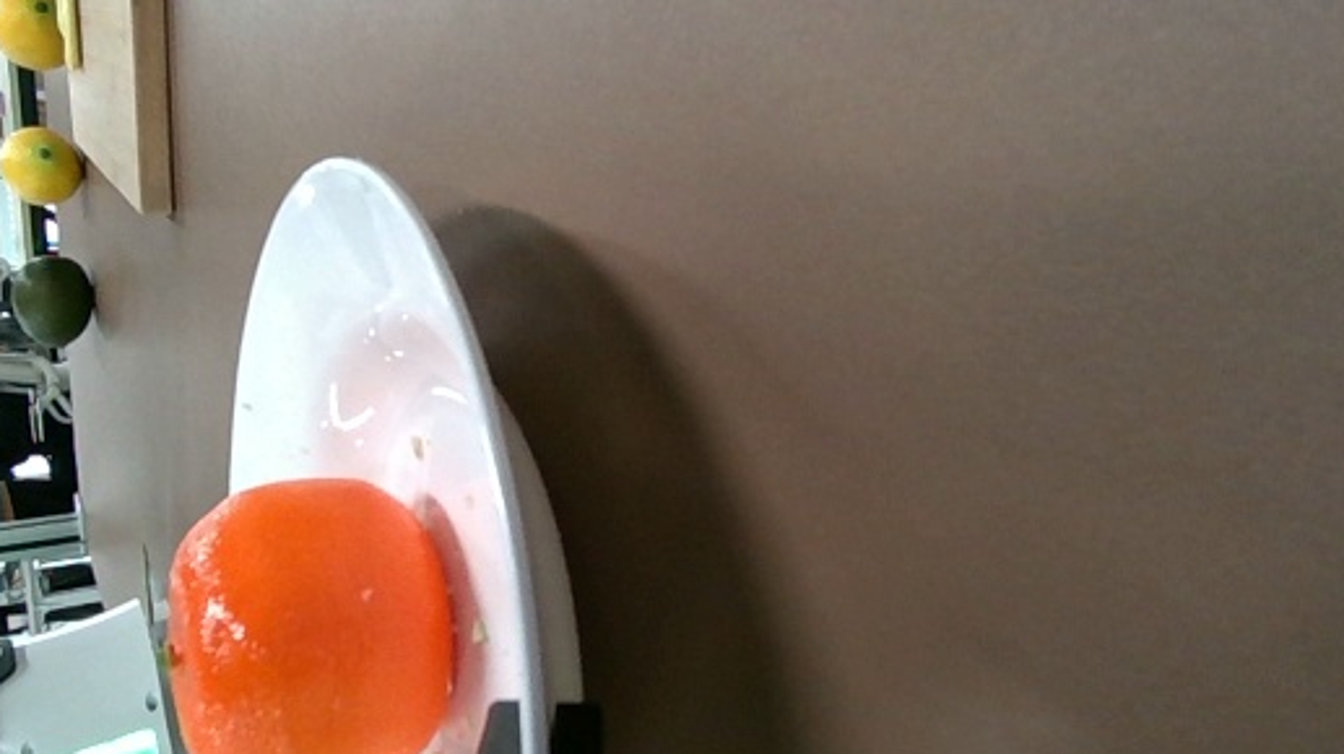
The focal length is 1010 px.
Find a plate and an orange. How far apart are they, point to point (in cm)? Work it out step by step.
Plate: pixel (367, 331), depth ≈ 25.0 cm
Orange: pixel (313, 640), depth ≈ 20.5 cm
Gap in the image plane ≈ 6.6 cm
Depth gap = 25.0 - 20.5 = 4.5 cm
Distance = √(gap in the image plane² + depth gap²) = √(6.6² + 4.5²) = 8.0 cm
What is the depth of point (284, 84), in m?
0.335
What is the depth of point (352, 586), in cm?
21.3
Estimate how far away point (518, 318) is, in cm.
20.8
